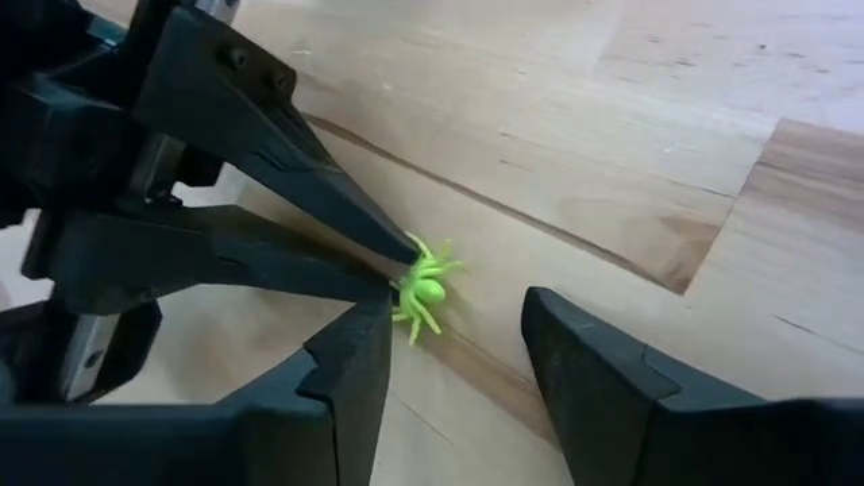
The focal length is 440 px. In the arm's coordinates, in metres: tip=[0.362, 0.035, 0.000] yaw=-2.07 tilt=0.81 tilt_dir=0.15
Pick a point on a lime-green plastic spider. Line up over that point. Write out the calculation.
Lime-green plastic spider: at (425, 289)
Spot straight below the gripper: (487, 319)
Offset right in the image ≈ -0.017 m
Offset up in the image ≈ 0.008 m
Image right, in the arm's axes = (cos(yaw), sin(yaw)) = (cos(-2.07), sin(-2.07)) = (-0.479, -0.878)
Image up, in the arm's axes = (-sin(yaw), cos(yaw)) = (0.878, -0.479)
Move = offset right · image right + offset up · image up = -0.017 · (-0.479, -0.878) + 0.008 · (0.878, -0.479) = (0.015, 0.011) m
New position = tip + move = (0.362, 0.035) + (0.015, 0.011) = (0.377, 0.046) m
Distance to move = √(0.015² + 0.011²) = 0.019 m
Lined up to begin with (within 0.02 m)? 0.019 < 0.02, so yes
